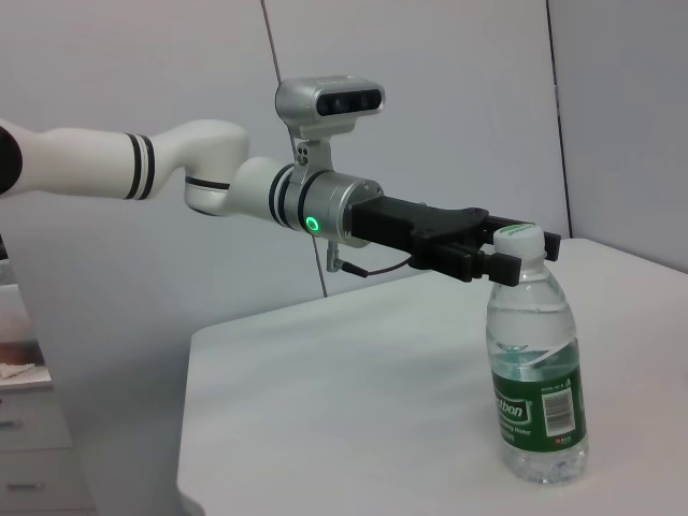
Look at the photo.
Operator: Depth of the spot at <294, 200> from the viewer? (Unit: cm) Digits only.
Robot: 54.6
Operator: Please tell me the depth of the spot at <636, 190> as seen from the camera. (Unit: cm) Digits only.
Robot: 85.1
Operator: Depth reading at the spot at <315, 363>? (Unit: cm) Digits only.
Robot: 72.7
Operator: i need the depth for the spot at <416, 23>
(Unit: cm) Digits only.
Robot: 89.6
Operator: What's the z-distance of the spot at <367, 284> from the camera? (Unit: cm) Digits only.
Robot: 96.3
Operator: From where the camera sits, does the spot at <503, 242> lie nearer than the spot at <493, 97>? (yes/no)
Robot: yes
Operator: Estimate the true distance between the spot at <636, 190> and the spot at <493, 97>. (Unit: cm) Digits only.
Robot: 24.0
